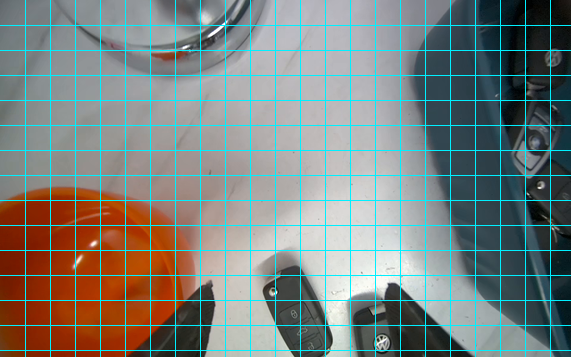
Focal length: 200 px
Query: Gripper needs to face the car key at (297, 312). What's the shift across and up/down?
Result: 0.1 inches right, 2.3 inches down
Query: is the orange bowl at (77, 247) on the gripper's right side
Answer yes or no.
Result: no
